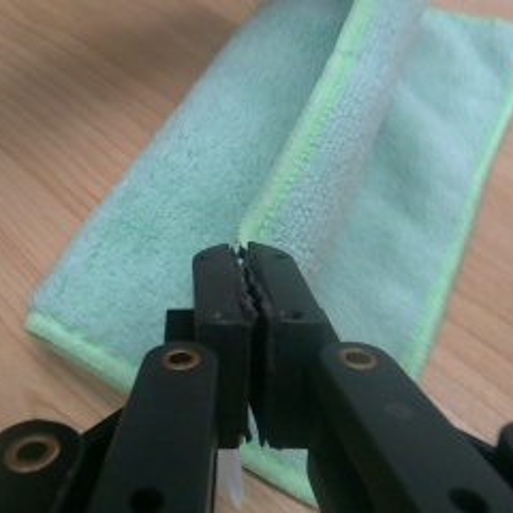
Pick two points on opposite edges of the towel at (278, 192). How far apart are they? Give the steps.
Real size ~ 13.5 cm
Opposite edges: (148, 146), (460, 257)
Size in pixels = sqrt((460 - 148)**2 + (257 - 146)**2) = 331 px
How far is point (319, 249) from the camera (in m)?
0.152
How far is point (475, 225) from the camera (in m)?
0.179
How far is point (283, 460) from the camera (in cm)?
12.7
